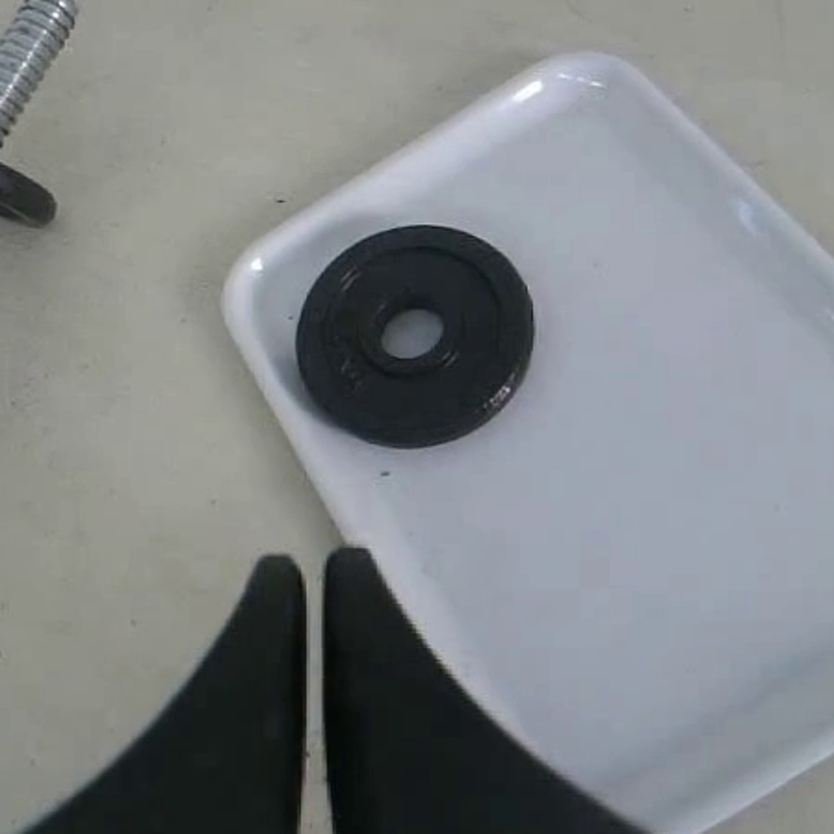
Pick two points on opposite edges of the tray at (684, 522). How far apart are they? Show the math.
Actual size ~ 26.4 cm
Opposite edges: (434, 131), (828, 755)
Apparent size = sqrt((828 - 434)**2 + (755 - 131)**2) = 738 px
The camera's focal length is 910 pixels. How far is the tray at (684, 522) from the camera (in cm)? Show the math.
Depth = focal length * actual size / apparent size = 910 * 26.4 / 738 = 32.6 cm
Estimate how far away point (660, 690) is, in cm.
29.2
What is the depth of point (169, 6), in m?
0.480
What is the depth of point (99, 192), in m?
0.442
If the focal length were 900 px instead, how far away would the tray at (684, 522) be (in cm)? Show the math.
Depth = focal length * actual size / apparent size = 900 * 26.4 / 738 = 32.2 cm
